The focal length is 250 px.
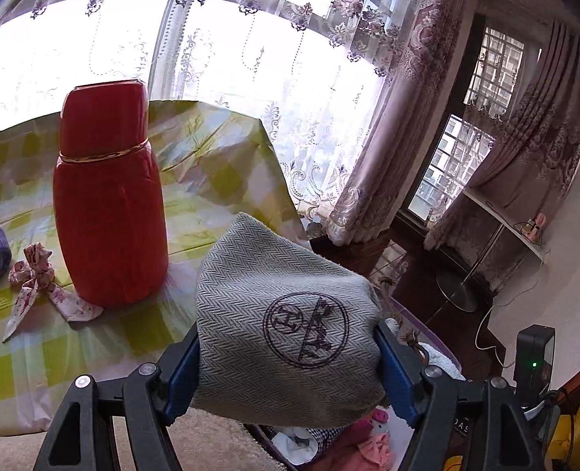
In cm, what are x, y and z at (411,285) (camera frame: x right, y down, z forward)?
(80.8, 31.9, 148.0)

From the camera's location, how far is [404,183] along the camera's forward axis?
140.2 cm

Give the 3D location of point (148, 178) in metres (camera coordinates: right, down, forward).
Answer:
(-0.130, -0.055, 0.198)

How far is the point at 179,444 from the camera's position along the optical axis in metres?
0.12

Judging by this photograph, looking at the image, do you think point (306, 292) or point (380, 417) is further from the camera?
point (380, 417)

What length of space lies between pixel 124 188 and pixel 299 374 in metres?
0.19

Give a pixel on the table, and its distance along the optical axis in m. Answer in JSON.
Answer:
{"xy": [230, 170], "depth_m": 0.436}

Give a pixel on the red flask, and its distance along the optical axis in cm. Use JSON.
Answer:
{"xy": [109, 202], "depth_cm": 16.4}

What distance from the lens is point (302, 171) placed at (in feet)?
3.73

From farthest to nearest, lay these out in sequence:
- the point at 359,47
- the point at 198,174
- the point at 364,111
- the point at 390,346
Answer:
1. the point at 364,111
2. the point at 359,47
3. the point at 198,174
4. the point at 390,346

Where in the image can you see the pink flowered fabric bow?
(41, 283)

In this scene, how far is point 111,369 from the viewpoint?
166 mm

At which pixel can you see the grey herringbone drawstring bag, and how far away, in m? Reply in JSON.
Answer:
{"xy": [286, 323], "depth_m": 0.088}

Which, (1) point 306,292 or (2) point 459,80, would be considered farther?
(2) point 459,80

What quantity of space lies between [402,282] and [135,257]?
1.57 metres

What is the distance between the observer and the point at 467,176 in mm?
1529

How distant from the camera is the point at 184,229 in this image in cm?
37.0

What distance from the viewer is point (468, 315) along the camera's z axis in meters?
1.33

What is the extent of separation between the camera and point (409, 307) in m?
1.30

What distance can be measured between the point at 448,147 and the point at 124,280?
2.23 m

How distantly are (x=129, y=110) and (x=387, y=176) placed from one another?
1279 mm
